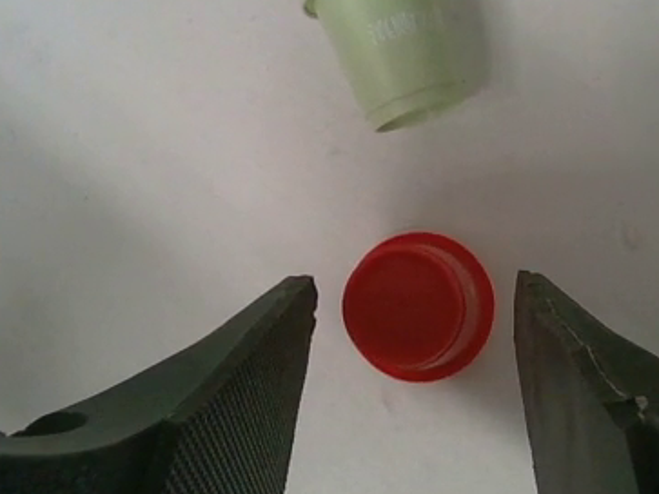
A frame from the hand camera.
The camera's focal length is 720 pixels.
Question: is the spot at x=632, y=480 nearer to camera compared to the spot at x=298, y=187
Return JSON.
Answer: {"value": true}

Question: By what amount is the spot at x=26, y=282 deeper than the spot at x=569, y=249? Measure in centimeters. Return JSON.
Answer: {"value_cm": 4.5}

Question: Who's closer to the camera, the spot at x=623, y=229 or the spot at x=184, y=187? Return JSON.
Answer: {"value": "spot at x=623, y=229"}

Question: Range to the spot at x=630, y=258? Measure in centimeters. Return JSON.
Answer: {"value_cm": 16.6}

